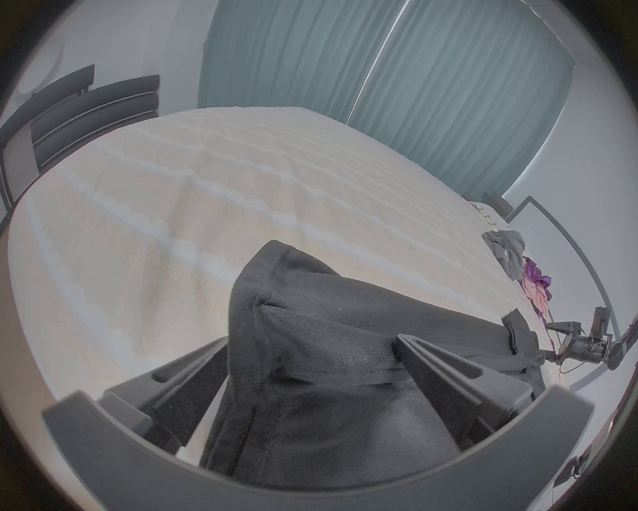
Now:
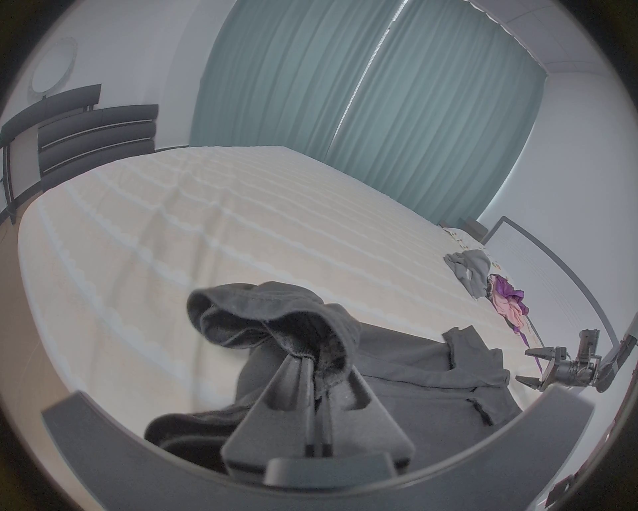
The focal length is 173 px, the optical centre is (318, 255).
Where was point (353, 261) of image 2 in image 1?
[427, 240]
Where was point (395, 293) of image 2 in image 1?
[466, 276]
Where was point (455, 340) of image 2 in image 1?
[513, 324]
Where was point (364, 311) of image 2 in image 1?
[453, 299]
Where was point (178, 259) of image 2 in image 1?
[244, 248]
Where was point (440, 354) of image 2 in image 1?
[503, 339]
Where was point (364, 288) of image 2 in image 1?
[445, 272]
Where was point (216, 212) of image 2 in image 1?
[270, 176]
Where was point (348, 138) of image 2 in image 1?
[372, 101]
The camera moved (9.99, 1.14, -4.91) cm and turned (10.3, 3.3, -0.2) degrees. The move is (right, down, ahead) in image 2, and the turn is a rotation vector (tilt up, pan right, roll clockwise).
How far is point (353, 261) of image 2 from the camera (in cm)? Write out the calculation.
In image 1: (427, 240)
Lens distortion: too large to triangulate
Depth ≈ 31.5 cm
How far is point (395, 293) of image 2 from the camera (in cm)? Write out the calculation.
In image 1: (466, 276)
Lens distortion: too large to triangulate
Depth ≈ 29.1 cm
